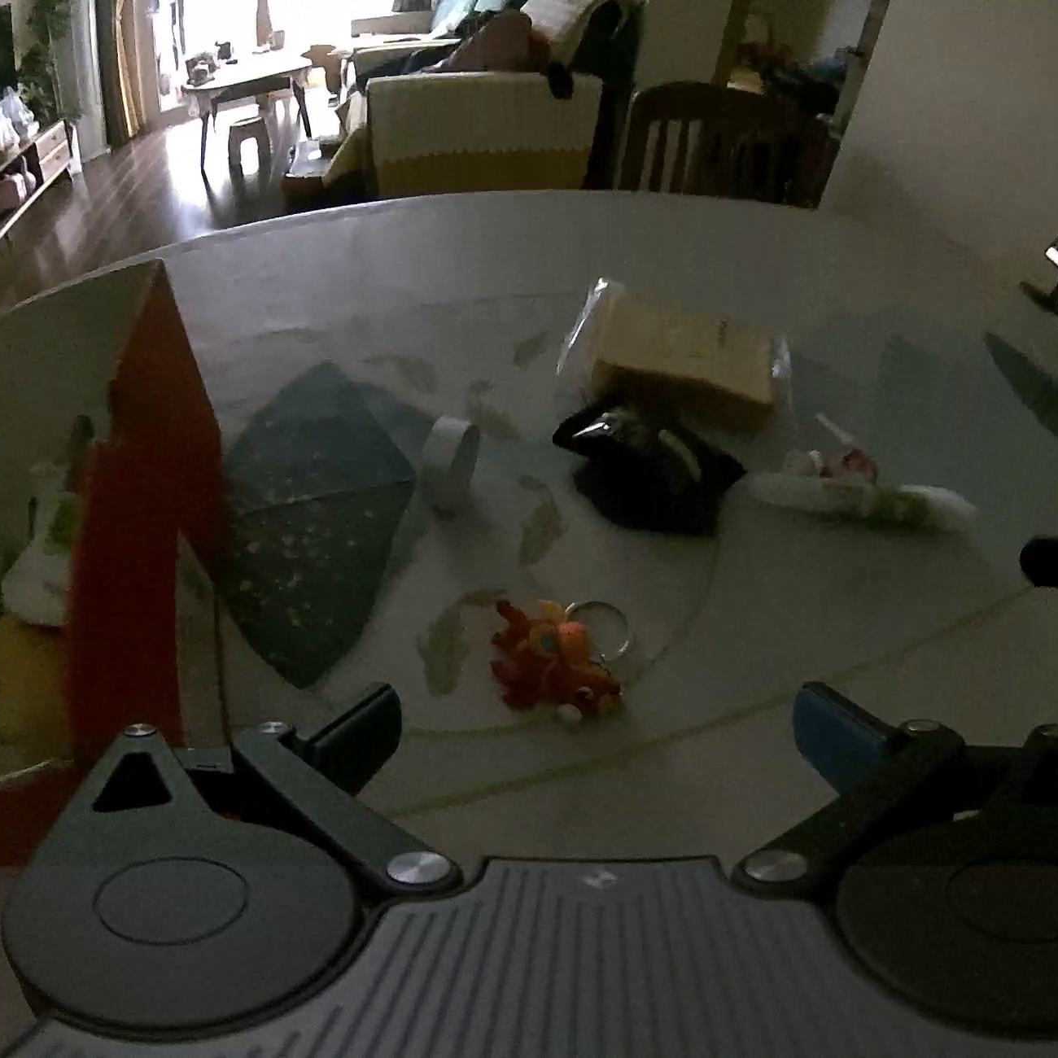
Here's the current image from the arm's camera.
Prompt: Across the image, toward the stand seen at (1056,294), which way does the red box seen at (142,522) need to go? Left or right?
Response: right

Prompt: In this photo, with respect to the black pouch seen at (658,477), does the red box seen at (142,522) appear left or right?
Response: left

Prompt: To get to the white-and-green plush tube seen at (858,493), must the black pouch seen at (658,477) move right or left in the picture?
Response: right

Prompt: In this gripper camera view, is the orange plush keychain seen at (557,656) too wide to fit between fingers that open to 3 centimetres? (Y/N)
Response: Y

Prompt: If someone dragged the red box seen at (142,522) to the white-and-green plush tube seen at (858,493), would that drag bring the object closer to the camera or farther from it?
Response: farther

Prompt: left or right: which way does the tan wrapped block seen at (687,359) go to reach the stand seen at (1056,294)?
Response: right

Prompt: Toward which side of the frame must the stand seen at (1056,294) be moved to get to the orange plush keychain seen at (557,656)? Say left or right.
Response: left

Prompt: How does the black pouch seen at (658,477) compare with the red box seen at (142,522) in distance from the camera? Answer farther or closer.
Response: farther

